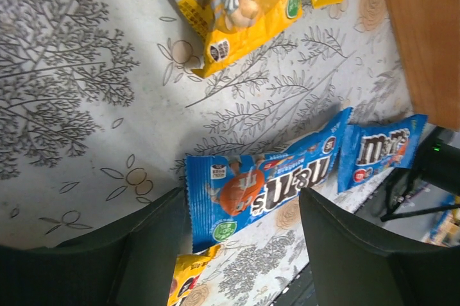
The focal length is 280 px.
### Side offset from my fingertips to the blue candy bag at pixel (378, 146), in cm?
12.2 cm right

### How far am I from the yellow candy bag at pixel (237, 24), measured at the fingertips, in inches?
3.2 in

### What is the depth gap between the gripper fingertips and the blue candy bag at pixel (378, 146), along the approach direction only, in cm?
8.6 cm

